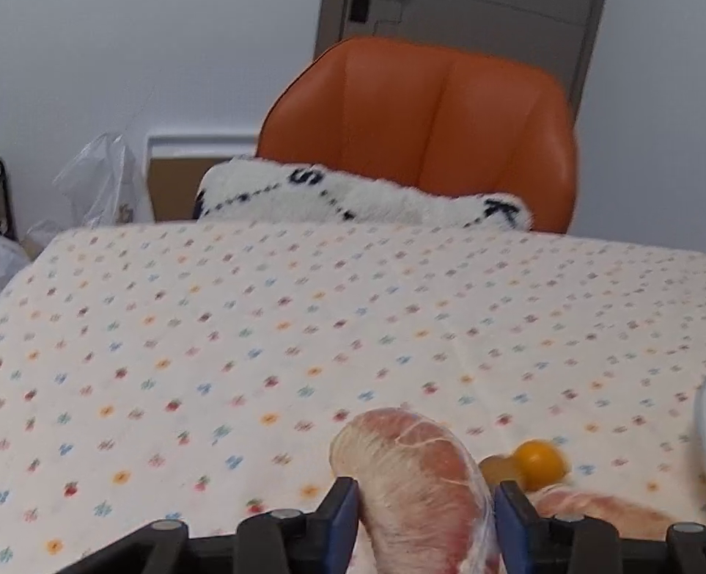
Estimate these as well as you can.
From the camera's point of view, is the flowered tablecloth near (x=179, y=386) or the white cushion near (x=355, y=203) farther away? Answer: The white cushion
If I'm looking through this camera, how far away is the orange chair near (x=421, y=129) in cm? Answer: 82.5cm
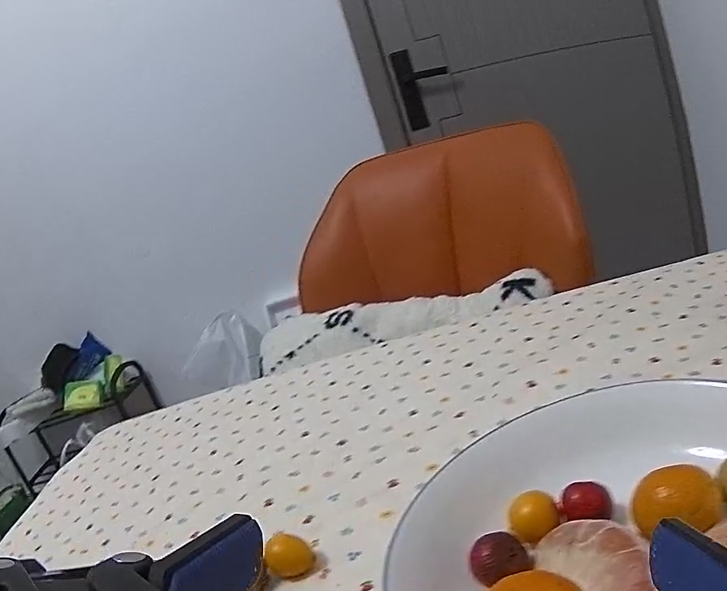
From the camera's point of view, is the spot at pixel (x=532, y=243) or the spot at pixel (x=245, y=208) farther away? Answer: The spot at pixel (x=245, y=208)
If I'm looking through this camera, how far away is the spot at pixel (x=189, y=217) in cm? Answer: 186.2cm
